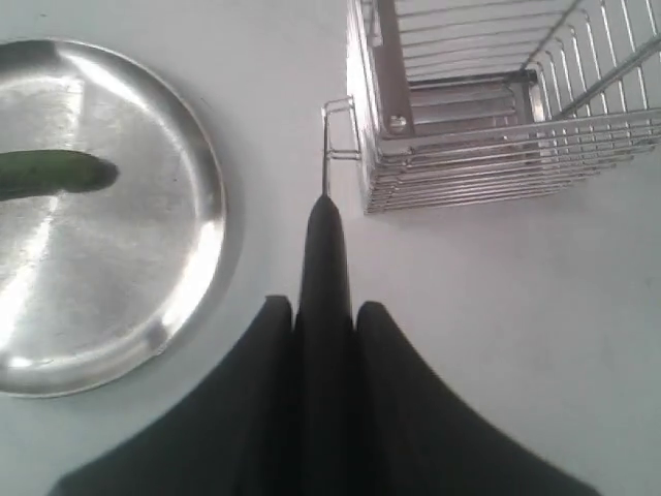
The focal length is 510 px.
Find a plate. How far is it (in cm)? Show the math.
Pixel: (108, 268)
Opposite edges: (113, 52), (113, 378)
Size in pixels = 378 - 52 = 326 px
Real size ≈ 26.4 cm
Distance from the camera = focal length * real size / size in pixels = 510 * 26.4 / 326 = 41.3 cm
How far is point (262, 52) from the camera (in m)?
0.43
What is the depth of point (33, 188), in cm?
40.6
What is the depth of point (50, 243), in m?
0.40
